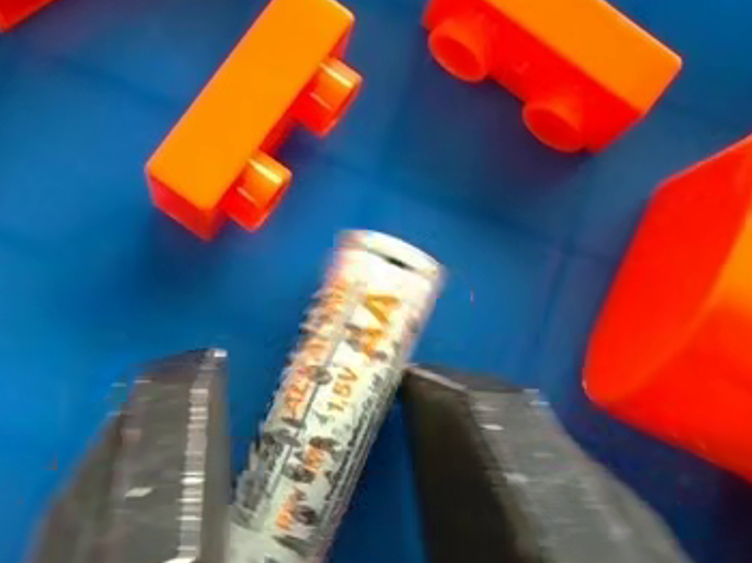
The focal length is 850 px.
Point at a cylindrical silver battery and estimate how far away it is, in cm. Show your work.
Location: (334, 415)
Opposite edges: (272, 402), (371, 444)
Apparent size = √((371 − 272)² + (444 − 402)²) = 108 px
True size ≈ 1.3 cm
Depth = focal length × true size ÷ apparent size = 850 × 1.3 ÷ 108 = 10.2 cm
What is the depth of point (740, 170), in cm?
9.4
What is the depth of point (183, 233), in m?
0.118
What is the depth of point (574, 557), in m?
0.064
